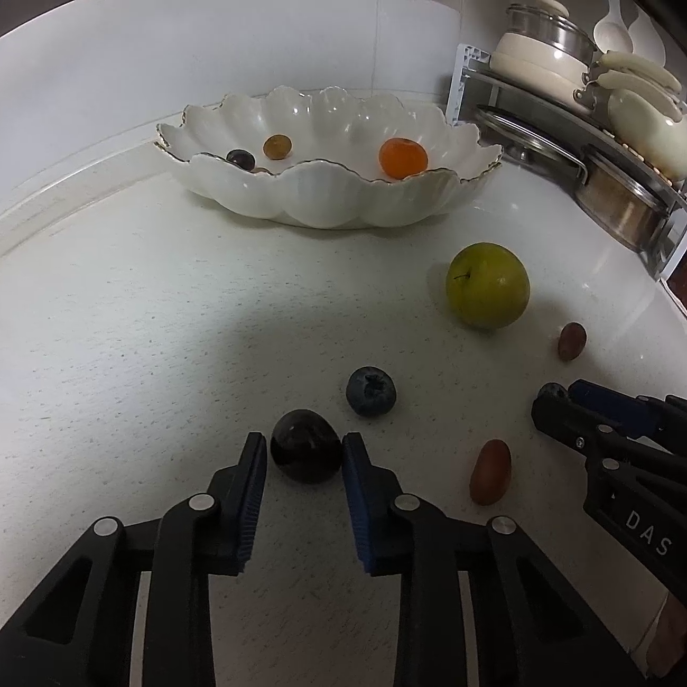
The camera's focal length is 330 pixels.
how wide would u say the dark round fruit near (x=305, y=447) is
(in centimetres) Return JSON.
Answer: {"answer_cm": 2.9}
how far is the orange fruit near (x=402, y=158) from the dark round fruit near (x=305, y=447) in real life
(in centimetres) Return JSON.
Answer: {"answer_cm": 25.6}
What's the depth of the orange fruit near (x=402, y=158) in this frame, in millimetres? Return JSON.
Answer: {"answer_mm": 237}
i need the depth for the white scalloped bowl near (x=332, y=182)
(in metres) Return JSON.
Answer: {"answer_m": 0.143}
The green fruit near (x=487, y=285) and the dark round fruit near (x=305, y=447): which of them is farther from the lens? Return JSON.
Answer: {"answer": "green fruit"}
